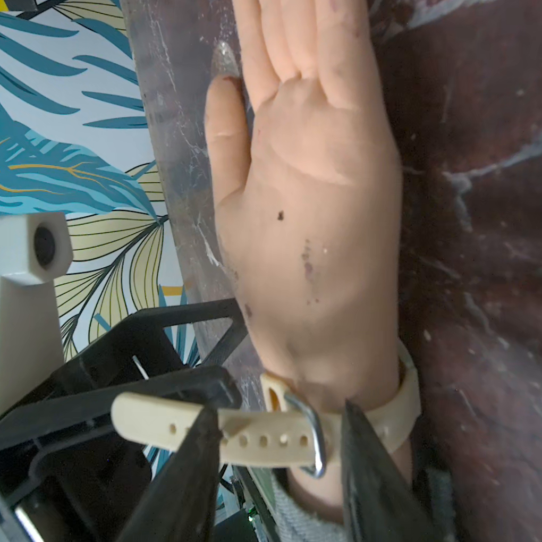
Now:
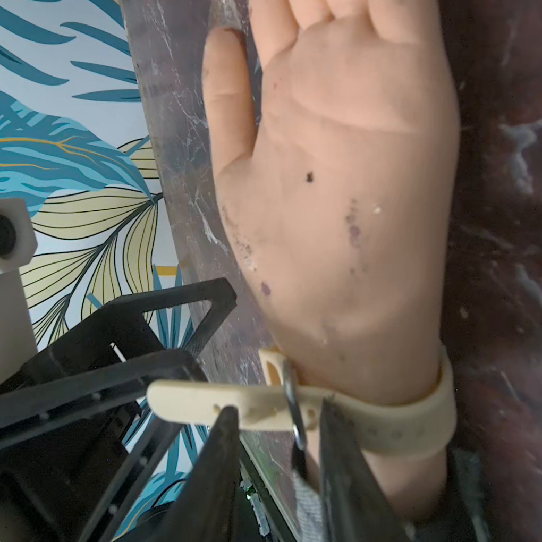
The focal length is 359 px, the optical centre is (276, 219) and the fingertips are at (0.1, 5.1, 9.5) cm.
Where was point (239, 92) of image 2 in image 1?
[235, 133]
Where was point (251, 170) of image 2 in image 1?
[241, 204]
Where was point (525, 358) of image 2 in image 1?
[477, 378]
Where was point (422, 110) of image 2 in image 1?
[359, 166]
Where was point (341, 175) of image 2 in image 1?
[300, 217]
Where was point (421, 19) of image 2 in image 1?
[358, 89]
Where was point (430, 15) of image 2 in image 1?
[369, 85]
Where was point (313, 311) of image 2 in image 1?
[282, 335]
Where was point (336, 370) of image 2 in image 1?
[309, 388]
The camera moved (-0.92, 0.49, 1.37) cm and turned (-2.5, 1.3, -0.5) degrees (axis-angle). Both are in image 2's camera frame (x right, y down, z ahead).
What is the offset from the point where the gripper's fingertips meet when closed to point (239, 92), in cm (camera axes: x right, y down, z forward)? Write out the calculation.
Same point in image 1: (235, 133)
Lens distortion: small, but non-square pixels can throw off triangulation
Depth by eye ≈ 13.2 cm
Right of the camera ≈ -1.4 cm
Down from the camera ≈ -4.4 cm
Offset = (right, down, depth) - fingertips = (-1.4, -4.4, 13.2) - (0.1, 5.1, 9.5) = (-1.5, -9.5, 3.7) cm
If I closed now, would that point be between the fingertips? no
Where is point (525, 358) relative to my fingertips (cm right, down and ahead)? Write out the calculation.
Same point in image 1: (477, 378)
Lens distortion: small
Corrected for the turn = (477, 378) rotated by (2.5, -1.3, 0.5) degrees = (462, 359)
Parallax in x = 462 - 525 = -63 px
Pixels from centre = 462 - 276 = 186 px
Depth = (focal length · move right - pixels from centre · move ahead) / parallax = (359 · (-0.92) - 186 · 1.37) / (-63) = (-330.28 - 254.82) / (-63) = -585.1 / (-63) = 9.3 cm
Right of the camera ≈ 6.5 cm
Down from the camera ≈ 3.4 cm
Offset = (right, down, depth) - fingertips = (6.5, 3.4, 9.3) - (0.1, 5.1, 9.5) = (6.4, -1.7, -0.2) cm
If I closed now, would that point be between the fingertips? no
